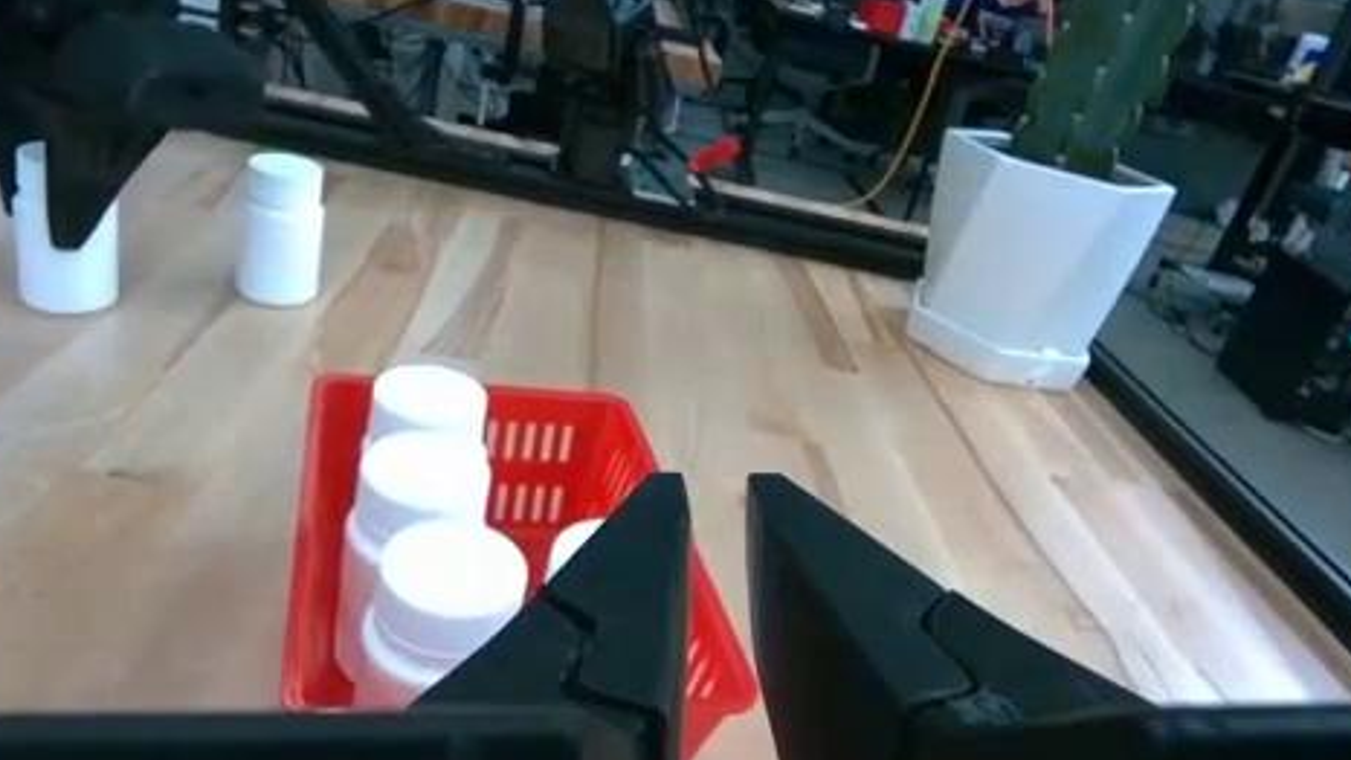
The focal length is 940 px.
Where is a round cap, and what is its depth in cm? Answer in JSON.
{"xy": [430, 398], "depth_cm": 29.8}
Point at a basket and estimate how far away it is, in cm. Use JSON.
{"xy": [566, 439], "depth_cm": 35.6}
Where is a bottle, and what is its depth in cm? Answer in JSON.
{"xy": [456, 572], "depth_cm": 22.9}
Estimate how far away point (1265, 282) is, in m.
3.11
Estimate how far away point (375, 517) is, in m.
0.26
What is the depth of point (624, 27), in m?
0.67
